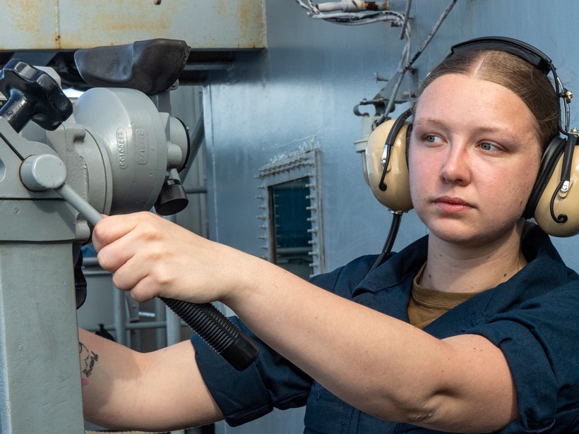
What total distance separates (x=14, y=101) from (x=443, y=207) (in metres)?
0.60

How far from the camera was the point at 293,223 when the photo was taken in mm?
3186

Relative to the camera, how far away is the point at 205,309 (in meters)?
0.80

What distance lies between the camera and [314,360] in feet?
2.75

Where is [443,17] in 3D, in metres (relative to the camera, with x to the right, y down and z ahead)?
(0.37, -0.47, 1.87)

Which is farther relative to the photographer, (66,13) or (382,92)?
(66,13)

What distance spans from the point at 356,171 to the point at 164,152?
1.56 metres

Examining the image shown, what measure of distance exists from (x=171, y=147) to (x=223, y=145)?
9.98 ft

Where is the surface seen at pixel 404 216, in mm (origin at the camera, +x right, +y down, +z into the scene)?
(315, -2, 2168)

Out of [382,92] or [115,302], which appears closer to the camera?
[382,92]

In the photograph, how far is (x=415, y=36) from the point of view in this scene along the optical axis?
2.12 m

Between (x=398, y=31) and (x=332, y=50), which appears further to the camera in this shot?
(x=332, y=50)

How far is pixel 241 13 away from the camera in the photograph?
10.9 ft

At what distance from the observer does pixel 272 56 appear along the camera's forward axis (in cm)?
328

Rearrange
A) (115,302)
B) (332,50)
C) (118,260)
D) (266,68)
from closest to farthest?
1. (118,260)
2. (332,50)
3. (266,68)
4. (115,302)

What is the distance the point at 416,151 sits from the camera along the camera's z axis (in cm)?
121

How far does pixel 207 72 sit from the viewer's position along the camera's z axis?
4.11m

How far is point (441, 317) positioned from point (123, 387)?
1.64 ft

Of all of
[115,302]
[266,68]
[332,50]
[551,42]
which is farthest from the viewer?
[115,302]

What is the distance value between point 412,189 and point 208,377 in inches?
17.8

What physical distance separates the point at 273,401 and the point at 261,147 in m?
2.21

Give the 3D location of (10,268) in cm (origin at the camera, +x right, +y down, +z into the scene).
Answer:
(-28, 5, 81)

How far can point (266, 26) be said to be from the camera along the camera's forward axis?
333cm
